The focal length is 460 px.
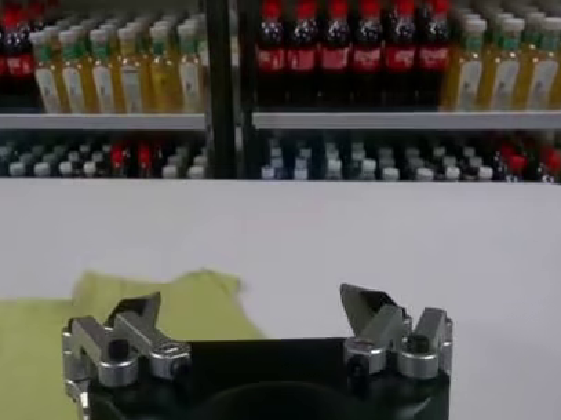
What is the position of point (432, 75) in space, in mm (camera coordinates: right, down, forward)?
(333, -299, 1034)

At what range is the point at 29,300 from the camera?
39.5cm

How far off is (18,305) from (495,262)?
44.6 centimetres

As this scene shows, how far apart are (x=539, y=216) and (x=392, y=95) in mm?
596

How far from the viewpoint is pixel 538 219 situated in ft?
1.724

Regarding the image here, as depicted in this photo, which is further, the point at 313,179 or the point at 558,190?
the point at 313,179

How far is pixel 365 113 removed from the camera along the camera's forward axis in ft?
3.434

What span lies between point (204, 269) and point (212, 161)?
63.5 cm

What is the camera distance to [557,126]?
1037 mm

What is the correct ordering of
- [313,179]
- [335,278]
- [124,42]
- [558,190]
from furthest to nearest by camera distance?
[313,179]
[124,42]
[558,190]
[335,278]

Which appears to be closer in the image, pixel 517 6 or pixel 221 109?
pixel 221 109

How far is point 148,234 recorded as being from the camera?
19.31 inches

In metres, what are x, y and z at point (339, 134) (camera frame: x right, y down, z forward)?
(0.160, -0.209, 1.273)

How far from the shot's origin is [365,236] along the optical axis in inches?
19.48

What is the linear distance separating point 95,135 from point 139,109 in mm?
328

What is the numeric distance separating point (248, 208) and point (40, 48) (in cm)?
82.4

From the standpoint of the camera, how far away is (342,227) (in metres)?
0.508

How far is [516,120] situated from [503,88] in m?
0.074

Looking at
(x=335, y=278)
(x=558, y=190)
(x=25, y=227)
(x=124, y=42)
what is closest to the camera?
(x=335, y=278)

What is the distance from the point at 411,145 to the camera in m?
1.283

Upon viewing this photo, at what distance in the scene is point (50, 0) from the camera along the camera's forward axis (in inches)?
46.64

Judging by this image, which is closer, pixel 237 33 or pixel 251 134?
pixel 237 33

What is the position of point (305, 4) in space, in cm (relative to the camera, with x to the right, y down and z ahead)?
(5.3, -45.1, 100.0)
